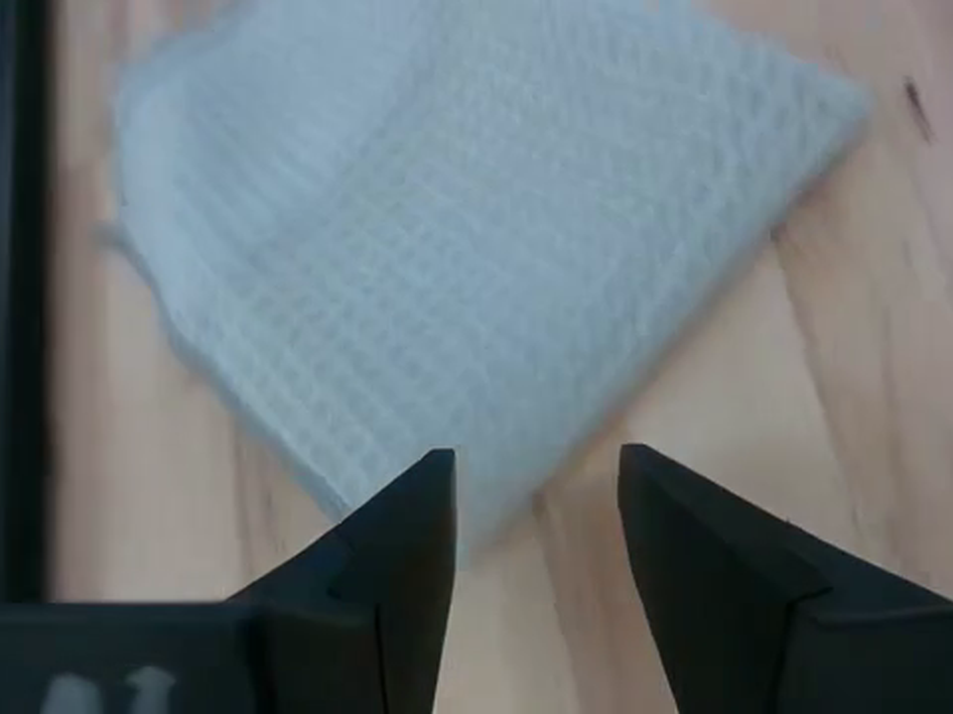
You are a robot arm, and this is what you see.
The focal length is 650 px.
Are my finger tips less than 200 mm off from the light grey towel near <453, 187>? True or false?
True

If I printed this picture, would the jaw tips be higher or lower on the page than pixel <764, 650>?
Higher

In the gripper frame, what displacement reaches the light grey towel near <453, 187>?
17 mm to the left, 39 mm up, 101 mm forward

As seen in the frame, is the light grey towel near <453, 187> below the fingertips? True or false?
False

